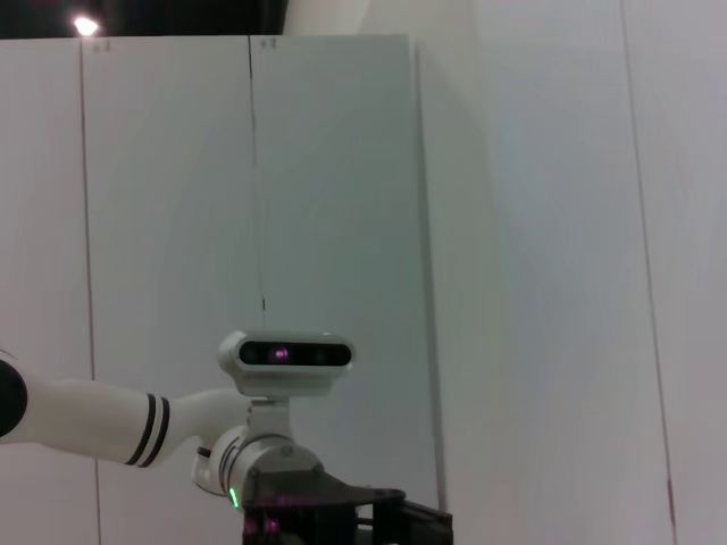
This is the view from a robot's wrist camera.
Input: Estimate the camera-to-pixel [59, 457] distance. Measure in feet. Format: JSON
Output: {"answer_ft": 4.4}
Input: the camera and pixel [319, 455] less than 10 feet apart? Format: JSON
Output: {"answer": true}
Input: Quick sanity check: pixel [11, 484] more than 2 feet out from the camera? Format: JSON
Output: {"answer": true}
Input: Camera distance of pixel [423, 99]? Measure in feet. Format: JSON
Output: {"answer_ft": 4.7}
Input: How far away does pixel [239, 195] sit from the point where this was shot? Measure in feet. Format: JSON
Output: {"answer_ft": 4.8}
